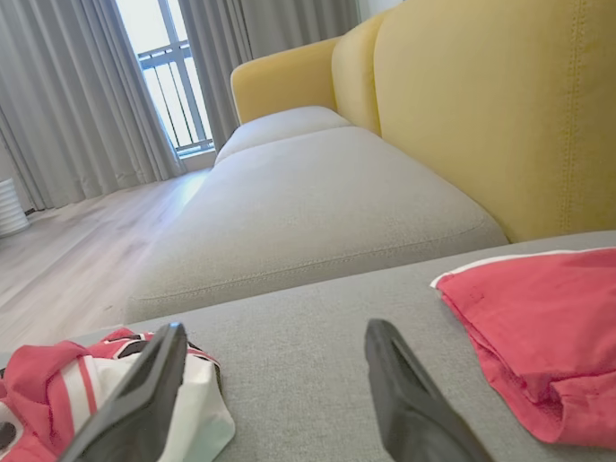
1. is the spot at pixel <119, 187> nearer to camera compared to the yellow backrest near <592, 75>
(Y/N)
N
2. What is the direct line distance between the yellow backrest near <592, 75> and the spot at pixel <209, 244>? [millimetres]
510 mm
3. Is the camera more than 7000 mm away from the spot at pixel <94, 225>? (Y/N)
N
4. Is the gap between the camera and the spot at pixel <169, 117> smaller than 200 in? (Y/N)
Y
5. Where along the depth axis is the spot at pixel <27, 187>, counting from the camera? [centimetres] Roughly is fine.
372 cm
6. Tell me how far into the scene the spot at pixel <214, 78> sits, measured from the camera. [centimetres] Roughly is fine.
361 cm
